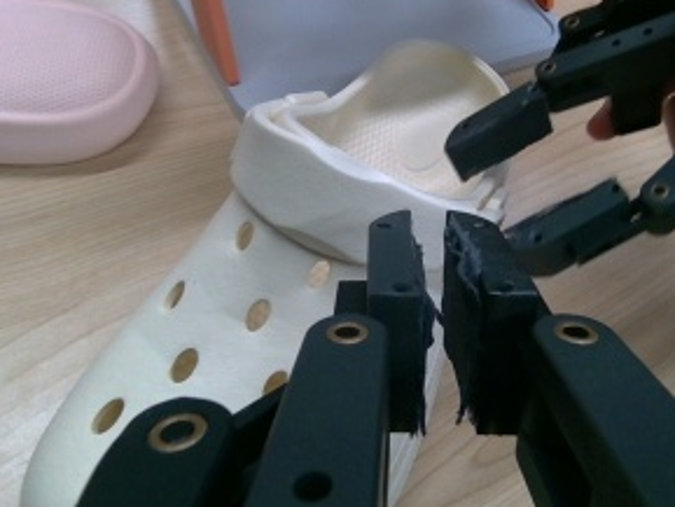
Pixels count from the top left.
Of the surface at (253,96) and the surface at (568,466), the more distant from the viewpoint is the surface at (253,96).
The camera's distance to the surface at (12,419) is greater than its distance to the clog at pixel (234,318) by 4.0 centimetres.
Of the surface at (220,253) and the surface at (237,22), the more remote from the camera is the surface at (237,22).
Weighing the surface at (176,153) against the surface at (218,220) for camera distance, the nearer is the surface at (218,220).
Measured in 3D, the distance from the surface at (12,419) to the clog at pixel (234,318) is 10.2 centimetres.
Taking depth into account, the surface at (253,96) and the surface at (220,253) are 13.9 centimetres apart.
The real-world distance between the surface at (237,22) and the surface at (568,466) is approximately 29.2 centimetres.
